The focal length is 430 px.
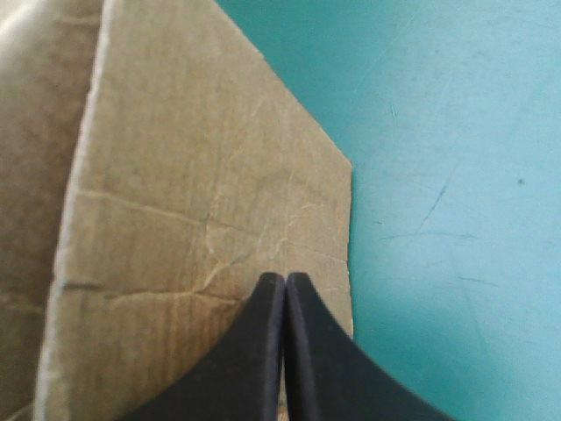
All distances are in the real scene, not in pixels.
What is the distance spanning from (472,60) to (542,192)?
0.265ft

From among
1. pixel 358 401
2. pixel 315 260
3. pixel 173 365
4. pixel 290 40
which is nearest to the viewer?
pixel 358 401

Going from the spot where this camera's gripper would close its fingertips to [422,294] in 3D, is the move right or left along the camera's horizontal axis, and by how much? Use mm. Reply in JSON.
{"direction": "right", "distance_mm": 72}

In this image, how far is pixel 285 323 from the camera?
0.099 m

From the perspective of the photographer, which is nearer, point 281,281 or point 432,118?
point 281,281

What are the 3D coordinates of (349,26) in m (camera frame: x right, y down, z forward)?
(0.044, -0.102, 0.272)

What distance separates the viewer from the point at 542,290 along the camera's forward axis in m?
0.207

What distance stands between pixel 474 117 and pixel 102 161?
8.28 inches

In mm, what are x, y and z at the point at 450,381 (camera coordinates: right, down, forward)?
(81, 91, 209)

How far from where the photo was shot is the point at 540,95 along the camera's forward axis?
0.227 m

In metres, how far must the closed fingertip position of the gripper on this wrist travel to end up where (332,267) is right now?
0.089

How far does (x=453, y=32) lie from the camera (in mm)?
250

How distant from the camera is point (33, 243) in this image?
76 mm

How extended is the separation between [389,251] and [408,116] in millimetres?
78

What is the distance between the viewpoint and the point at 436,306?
8.61 inches

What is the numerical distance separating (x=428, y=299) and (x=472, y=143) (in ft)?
0.282

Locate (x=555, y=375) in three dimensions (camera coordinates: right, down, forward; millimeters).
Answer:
(124, 83, 195)

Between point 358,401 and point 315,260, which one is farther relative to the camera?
point 315,260

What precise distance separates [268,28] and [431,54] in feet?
0.351

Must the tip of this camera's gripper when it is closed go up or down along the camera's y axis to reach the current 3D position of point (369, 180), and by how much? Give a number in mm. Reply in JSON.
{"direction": "up", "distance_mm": 38}

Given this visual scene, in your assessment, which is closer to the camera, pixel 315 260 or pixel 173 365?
pixel 173 365

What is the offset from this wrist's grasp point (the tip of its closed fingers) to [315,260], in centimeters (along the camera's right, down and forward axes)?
(1.4, -0.2, 6.3)

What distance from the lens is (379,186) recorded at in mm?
243

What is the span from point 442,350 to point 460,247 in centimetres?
5.1

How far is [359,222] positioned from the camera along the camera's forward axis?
242 mm

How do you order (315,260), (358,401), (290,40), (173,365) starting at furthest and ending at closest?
(290,40)
(315,260)
(173,365)
(358,401)

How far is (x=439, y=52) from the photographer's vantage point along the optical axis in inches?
9.85
